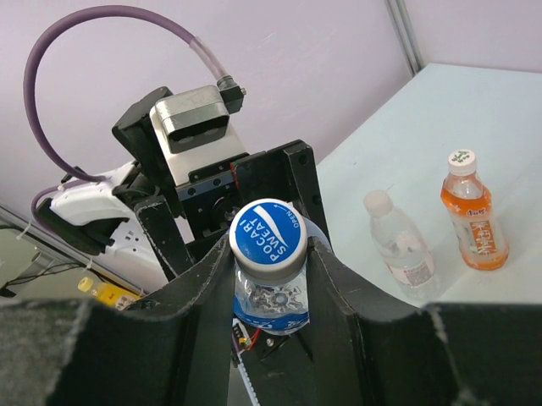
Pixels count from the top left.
When the spot at pixel (x=251, y=58) and the spot at pixel (x=206, y=218) are compared by camera distance, the farther is the spot at pixel (x=251, y=58).
Of the two, the spot at pixel (x=523, y=80) and the spot at pixel (x=176, y=242), the one nearest the camera is the spot at pixel (x=176, y=242).
In this image, the depth of the spot at pixel (x=258, y=88) is roughly 0.82m.
